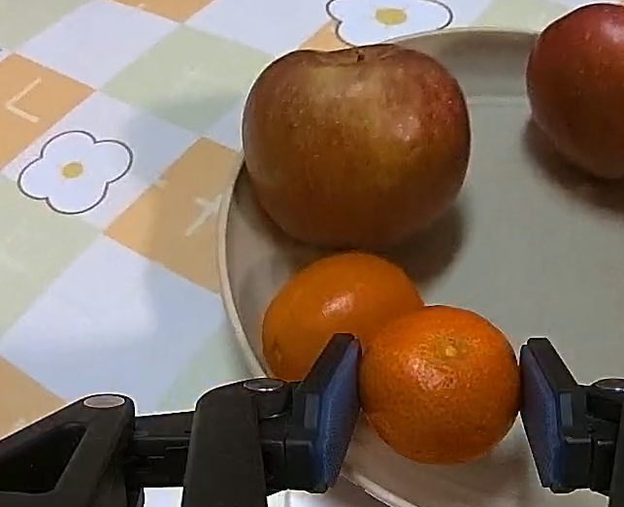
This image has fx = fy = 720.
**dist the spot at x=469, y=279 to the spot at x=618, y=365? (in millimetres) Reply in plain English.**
Around 53 mm, point to point.

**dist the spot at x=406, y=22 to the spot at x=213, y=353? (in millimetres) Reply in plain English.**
Around 180 mm, point to point.

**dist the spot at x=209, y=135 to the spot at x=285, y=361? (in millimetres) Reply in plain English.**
Around 117 mm, point to point.

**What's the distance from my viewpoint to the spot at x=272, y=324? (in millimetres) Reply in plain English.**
Roughly 183 mm from the viewpoint.

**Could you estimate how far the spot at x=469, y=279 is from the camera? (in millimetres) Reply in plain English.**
220 mm, roughly.

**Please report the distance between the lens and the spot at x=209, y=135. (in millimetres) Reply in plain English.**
Close to 266 mm.

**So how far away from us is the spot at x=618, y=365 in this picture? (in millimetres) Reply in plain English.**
Depth: 200 mm.

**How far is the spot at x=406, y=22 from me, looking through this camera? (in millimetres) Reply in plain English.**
Close to 312 mm.

